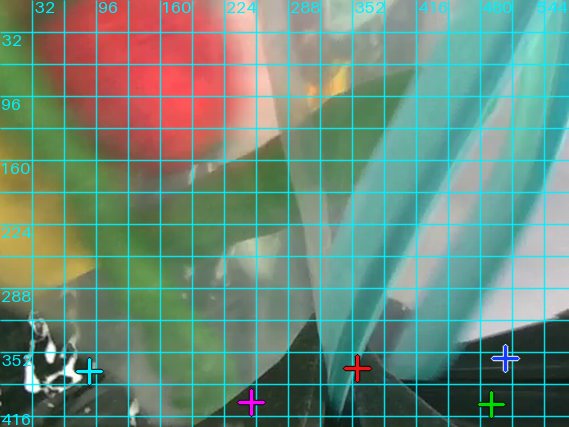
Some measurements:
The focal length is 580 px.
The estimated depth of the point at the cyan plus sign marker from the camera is 41 centimeters.
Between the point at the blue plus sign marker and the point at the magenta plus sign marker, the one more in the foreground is the point at the magenta plus sign marker.
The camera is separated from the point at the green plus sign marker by 13 centimeters.
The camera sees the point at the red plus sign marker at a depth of 10 centimeters.
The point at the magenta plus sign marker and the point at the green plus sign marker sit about 7 centimeters from each other.
